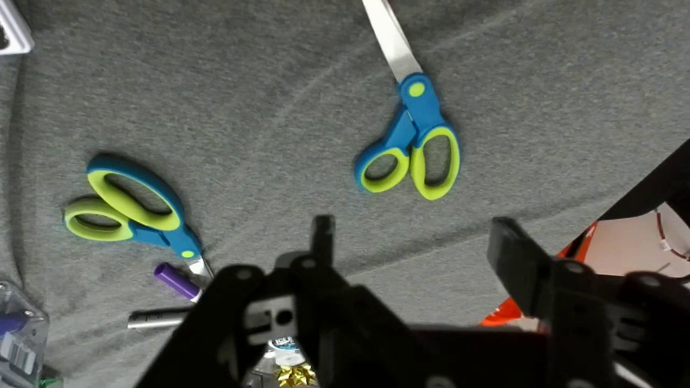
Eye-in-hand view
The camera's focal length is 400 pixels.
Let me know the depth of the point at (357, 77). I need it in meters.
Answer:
0.260 m
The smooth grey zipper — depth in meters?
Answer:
not found
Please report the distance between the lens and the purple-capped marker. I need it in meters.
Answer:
0.373 m
